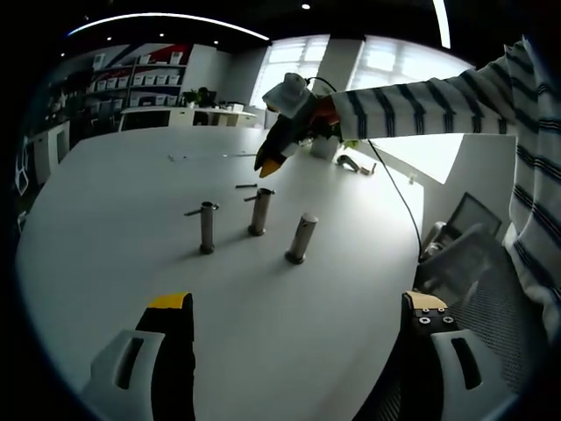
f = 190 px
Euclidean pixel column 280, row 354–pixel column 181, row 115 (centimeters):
304
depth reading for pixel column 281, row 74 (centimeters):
305
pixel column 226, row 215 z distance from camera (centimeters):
28
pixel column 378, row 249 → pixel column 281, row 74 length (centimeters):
403
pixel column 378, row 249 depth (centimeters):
32
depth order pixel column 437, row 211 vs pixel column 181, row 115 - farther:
pixel column 181, row 115
